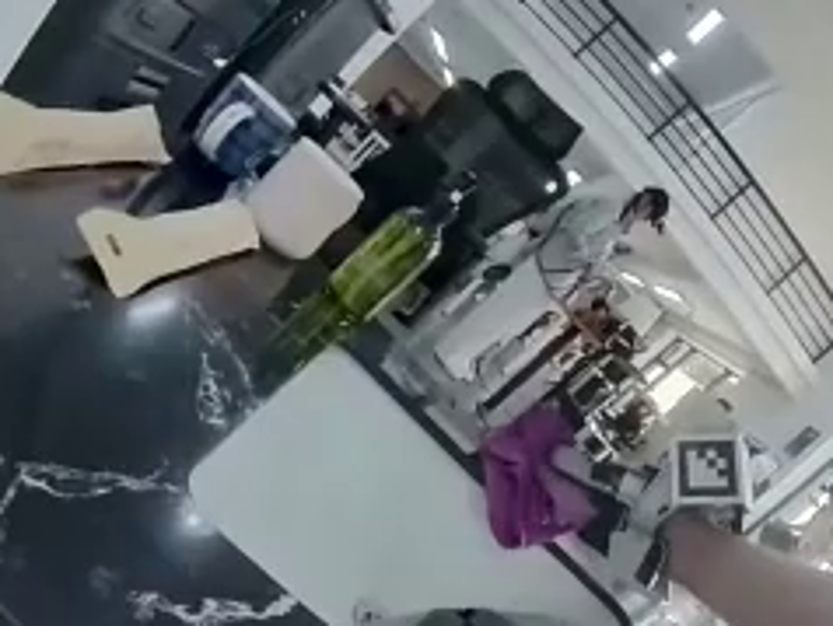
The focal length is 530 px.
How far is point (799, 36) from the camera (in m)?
4.318
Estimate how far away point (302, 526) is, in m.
0.256
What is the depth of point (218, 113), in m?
0.435
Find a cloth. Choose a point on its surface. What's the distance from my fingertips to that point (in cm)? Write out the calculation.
Where the fingertips would meet: pixel (497, 593), depth ~ 11.0 cm
Cloth: pixel (530, 480), depth ~ 51.9 cm
Ahead = object depth - fingertip depth = 51.9 - 11.0 = 40.9 cm
Right of the fingertips ~ 6.1 cm
Down from the fingertips ~ 7.8 cm
Distance = sqrt(ahead**2 + right**2 + down**2) = sqrt(40.9**2 + 6.1**2 + 7.8**2) = 42.1 cm
